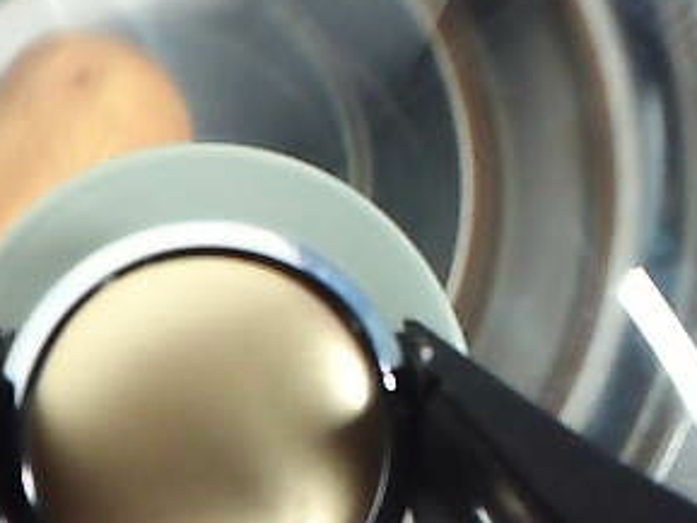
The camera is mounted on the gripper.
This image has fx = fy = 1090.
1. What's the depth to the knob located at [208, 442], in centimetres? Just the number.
11
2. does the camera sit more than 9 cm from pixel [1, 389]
Yes.
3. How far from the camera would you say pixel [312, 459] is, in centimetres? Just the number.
11
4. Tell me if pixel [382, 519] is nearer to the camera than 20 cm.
Yes.
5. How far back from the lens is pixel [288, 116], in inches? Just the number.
11
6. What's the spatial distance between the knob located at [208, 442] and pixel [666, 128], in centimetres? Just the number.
17
